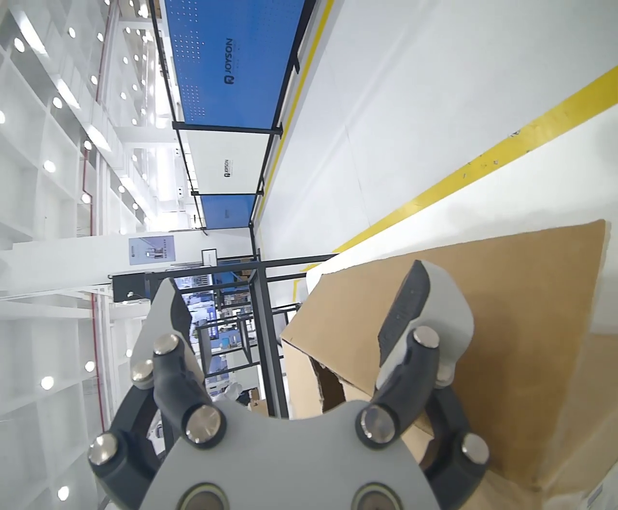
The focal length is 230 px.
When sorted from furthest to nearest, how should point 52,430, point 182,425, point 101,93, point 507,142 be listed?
point 101,93 > point 52,430 > point 507,142 > point 182,425

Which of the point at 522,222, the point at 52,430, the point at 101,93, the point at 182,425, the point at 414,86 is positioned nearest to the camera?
the point at 182,425

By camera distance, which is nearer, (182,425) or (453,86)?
(182,425)

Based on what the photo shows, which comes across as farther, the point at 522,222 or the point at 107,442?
the point at 522,222

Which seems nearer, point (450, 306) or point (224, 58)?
point (450, 306)

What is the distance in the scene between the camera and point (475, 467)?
6.2 centimetres

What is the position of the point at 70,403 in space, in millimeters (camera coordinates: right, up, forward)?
(-3760, -2437, 3557)

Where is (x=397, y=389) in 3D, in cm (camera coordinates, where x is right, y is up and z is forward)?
(2.7, -3.8, 6.4)

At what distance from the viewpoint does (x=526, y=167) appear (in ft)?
0.540

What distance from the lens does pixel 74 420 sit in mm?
3539

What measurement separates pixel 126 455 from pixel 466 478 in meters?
0.096

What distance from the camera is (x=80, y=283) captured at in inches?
123.75

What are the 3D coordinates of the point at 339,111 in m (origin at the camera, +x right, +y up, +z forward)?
(0.247, 0.914, 1.490)

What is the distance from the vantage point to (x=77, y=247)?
123.28 inches

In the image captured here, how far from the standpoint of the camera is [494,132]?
0.690m

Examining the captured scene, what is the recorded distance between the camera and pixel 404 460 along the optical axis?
0.175 feet

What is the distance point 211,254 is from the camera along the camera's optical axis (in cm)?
343.1

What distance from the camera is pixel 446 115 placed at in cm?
82.6

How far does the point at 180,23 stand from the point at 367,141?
1.494m

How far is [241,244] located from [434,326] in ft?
12.477

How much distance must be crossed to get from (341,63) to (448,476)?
1.873 metres

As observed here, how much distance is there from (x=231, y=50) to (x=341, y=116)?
1.021 m

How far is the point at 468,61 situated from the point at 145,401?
1129 millimetres
